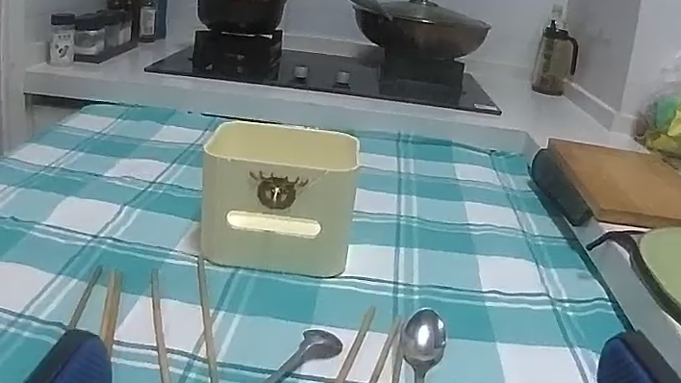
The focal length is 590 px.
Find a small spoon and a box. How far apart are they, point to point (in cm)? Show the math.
Small spoon: pixel (422, 341), depth: about 50.5 cm
Box: pixel (278, 189), depth: about 58.9 cm
Gap in the image plane: about 18.9 cm
Depth gap = 58.9 - 50.5 = 8.4 cm
Distance = sqrt(gap in the image plane^2 + depth gap^2) = sqrt(18.9^2 + 8.4^2) = 20.7 cm
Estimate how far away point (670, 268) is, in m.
0.55
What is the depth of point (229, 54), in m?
1.33
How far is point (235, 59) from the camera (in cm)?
132.4
